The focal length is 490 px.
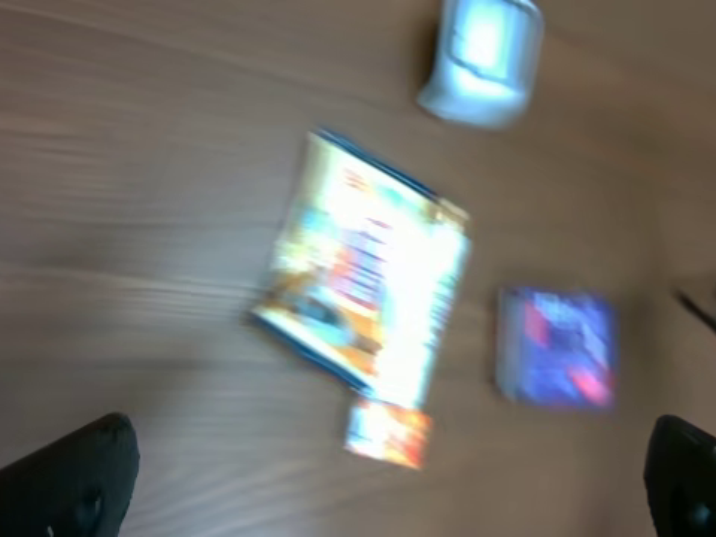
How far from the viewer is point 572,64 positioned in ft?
2.085

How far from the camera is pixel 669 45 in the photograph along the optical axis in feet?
2.349

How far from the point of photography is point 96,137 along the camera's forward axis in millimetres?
420

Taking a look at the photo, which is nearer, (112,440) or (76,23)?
(112,440)

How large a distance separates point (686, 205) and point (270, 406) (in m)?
0.668

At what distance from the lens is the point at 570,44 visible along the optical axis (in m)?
0.637

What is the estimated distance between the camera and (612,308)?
2.059 feet

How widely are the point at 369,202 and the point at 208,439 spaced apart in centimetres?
26.0

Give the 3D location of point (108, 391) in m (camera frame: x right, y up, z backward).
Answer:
(-0.206, -0.102, -0.408)

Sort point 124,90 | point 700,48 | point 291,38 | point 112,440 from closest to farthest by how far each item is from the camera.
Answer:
point 112,440 → point 124,90 → point 291,38 → point 700,48

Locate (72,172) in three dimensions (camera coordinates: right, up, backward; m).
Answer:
(-0.236, 0.080, -0.412)

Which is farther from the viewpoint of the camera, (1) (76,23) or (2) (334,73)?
(2) (334,73)

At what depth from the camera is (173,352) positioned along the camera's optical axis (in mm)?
429

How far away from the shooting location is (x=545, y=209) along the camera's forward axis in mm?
598

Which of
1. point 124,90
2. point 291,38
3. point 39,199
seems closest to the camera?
point 39,199

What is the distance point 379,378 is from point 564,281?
11.51 inches

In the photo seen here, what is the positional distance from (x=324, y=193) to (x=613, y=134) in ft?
1.454

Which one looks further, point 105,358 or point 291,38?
point 291,38

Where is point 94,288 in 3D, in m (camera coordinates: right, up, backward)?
(-0.217, -0.017, -0.411)

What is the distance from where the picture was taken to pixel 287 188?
0.478 meters

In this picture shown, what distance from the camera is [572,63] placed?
63.6cm

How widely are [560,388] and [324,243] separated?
0.300m

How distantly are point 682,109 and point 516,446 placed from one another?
576 millimetres
